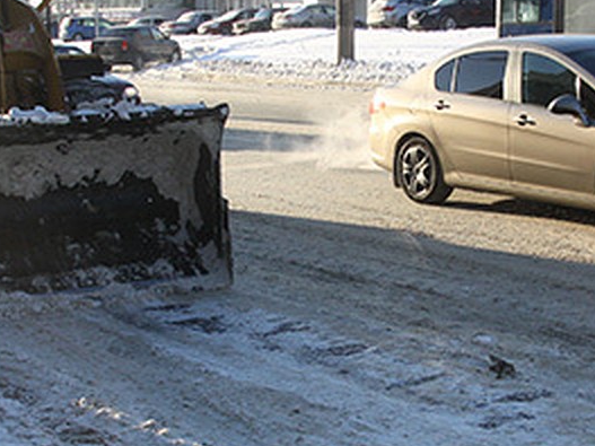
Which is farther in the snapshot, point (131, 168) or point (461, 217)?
point (461, 217)

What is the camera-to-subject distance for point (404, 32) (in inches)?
2103

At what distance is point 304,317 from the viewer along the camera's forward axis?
25.6 feet

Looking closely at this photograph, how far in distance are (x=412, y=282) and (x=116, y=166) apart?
2.13 m

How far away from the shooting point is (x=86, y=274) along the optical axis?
8433 mm

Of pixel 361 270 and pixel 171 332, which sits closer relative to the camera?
pixel 171 332

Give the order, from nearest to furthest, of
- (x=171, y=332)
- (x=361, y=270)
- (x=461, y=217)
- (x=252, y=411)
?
(x=252, y=411) < (x=171, y=332) < (x=361, y=270) < (x=461, y=217)

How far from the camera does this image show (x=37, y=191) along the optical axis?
27.5 feet

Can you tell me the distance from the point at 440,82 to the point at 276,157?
4249mm

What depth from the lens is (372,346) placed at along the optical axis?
7128mm

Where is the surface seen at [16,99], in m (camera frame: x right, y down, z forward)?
(-2.13, -0.94, 9.87)

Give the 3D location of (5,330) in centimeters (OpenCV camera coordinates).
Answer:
(-172, 64, 766)

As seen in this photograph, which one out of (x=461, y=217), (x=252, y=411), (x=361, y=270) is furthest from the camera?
(x=461, y=217)

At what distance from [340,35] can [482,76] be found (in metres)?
22.6

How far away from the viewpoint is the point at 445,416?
593 cm

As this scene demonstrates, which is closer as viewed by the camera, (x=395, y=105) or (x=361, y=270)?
(x=361, y=270)

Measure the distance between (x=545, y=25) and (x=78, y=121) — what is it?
13594mm

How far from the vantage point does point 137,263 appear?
8.60 meters

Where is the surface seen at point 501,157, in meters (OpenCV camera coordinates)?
(1.76, -0.57, 10.93)

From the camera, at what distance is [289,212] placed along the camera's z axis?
1156 centimetres

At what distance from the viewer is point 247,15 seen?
7038 cm

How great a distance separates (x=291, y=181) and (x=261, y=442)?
794cm

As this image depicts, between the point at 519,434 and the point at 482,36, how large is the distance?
40819 mm
